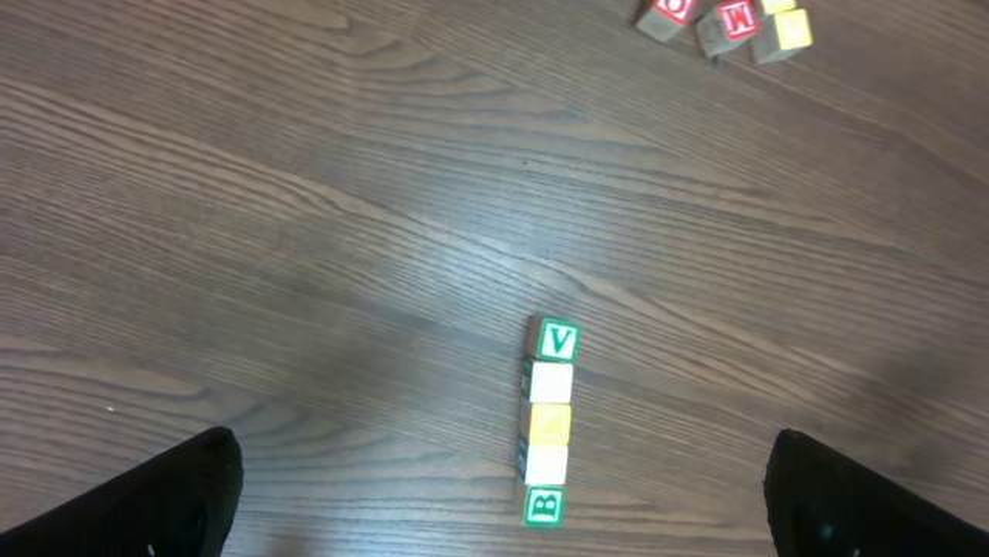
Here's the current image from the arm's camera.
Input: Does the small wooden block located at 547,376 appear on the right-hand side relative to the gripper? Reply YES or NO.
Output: YES
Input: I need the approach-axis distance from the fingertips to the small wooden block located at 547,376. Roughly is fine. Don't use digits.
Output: Two hundred twenty-eight millimetres
